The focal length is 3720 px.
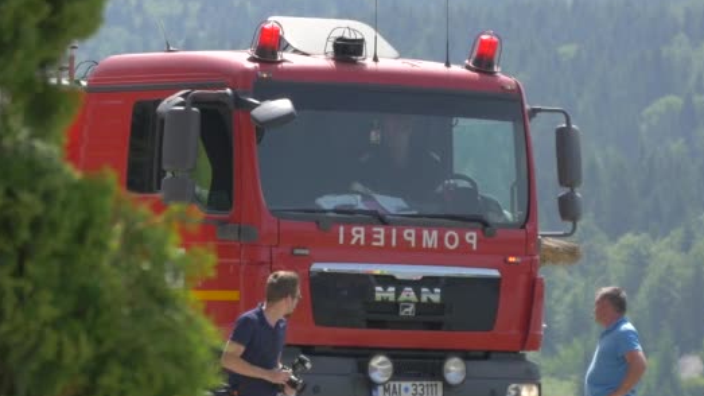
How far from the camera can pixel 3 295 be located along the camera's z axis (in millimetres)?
7361

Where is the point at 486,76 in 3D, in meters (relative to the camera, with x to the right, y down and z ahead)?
(0.79, -0.72, 21.89)

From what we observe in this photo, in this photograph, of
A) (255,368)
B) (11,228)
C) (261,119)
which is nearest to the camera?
(11,228)

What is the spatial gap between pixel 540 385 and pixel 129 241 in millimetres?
13381

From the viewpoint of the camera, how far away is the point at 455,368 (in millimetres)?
20703

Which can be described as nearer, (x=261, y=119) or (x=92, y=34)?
(x=92, y=34)

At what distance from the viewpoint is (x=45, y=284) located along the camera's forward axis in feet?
24.3

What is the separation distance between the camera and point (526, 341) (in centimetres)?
2131

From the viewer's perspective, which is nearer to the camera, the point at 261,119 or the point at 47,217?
the point at 47,217

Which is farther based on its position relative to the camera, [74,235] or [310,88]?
[310,88]

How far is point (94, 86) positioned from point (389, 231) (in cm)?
218

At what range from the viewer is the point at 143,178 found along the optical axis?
2006 cm

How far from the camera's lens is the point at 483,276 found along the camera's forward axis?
20.9 meters

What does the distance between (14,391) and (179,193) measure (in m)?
11.2

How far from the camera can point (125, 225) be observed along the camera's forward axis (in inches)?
312

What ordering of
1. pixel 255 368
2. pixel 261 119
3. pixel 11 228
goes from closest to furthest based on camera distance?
pixel 11 228 < pixel 255 368 < pixel 261 119

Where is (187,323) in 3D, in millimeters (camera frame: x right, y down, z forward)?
(-349, 268, 7915)

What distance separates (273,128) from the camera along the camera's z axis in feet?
65.9

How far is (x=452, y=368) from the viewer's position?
20688 millimetres

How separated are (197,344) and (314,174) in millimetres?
12379

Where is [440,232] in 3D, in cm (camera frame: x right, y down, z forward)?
(49, 19, 2056)

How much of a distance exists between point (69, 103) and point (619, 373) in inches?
491

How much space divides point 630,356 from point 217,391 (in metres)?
3.02
